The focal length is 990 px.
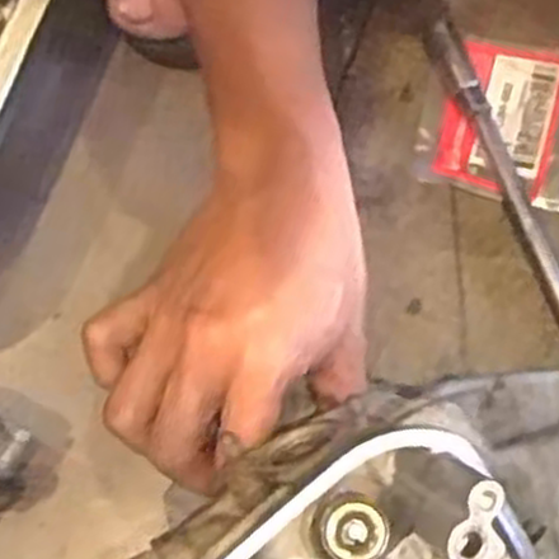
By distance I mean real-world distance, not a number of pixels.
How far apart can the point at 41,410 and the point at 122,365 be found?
0.209 ft

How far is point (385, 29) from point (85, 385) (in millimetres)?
217

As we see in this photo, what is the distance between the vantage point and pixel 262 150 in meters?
0.384

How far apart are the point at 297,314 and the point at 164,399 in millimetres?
60

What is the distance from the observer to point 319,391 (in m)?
0.393

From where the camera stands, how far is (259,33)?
1.240ft

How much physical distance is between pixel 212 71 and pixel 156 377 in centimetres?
12.2

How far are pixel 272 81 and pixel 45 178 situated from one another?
135 mm

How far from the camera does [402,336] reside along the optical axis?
16.79 inches

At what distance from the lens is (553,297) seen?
427 millimetres

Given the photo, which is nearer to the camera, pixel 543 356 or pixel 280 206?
pixel 280 206

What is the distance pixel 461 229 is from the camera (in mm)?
443

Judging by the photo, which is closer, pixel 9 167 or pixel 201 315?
pixel 201 315

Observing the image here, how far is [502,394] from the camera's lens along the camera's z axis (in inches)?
16.30

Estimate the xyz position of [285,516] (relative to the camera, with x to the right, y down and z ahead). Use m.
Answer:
(0.002, 0.074, 0.307)

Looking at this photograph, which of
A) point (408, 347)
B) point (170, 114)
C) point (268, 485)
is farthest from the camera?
point (170, 114)

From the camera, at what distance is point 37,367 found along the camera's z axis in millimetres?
433

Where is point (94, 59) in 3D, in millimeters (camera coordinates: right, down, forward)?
(-86, -102, 474)

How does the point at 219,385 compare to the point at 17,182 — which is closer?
the point at 219,385

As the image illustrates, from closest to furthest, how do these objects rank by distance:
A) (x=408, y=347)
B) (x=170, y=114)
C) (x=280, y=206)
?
(x=280, y=206), (x=408, y=347), (x=170, y=114)

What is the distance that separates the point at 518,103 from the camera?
1.497ft

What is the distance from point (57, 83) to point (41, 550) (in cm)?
21.2

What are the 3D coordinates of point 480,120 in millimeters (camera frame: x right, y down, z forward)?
(91, -72, 445)
